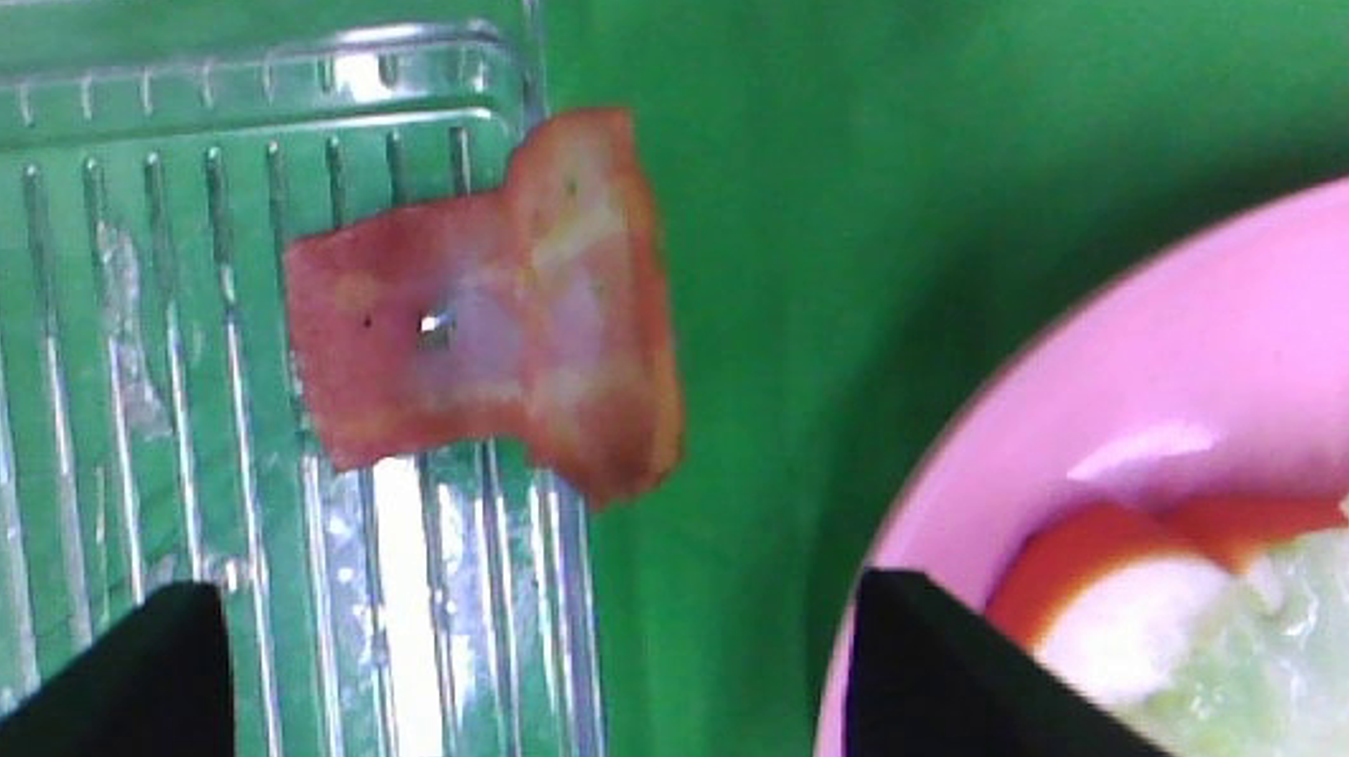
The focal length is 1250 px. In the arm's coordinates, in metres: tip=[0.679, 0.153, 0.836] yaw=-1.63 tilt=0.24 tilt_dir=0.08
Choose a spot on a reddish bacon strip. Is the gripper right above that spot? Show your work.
Reddish bacon strip: at (491, 303)
Going straight down, the gripper lands at: (540, 442)
Gap right in the image ≈ -0.009 m
Gap up in the image ≈ 0.023 m
Image right, in the arm's axes = (cos(yaw), sin(yaw)) = (cos(-1.63), sin(-1.63)) = (-0.059, -0.998)
Image up, in the arm's axes = (-sin(yaw), cos(yaw)) = (0.998, -0.059)
Move = gap right × image right + gap up × image up = -0.009 × (-0.059, -0.998) + 0.023 × (0.998, -0.059) = (0.023, 0.008) m
Goal = tip + move = (0.679, 0.153) + (0.023, 0.008) = (0.702, 0.161) m
Length of the move = √(0.023² + 0.008²) = 0.024 m
Lined up (within 0.02 m)? 0.024 ≥ 0.02, so no
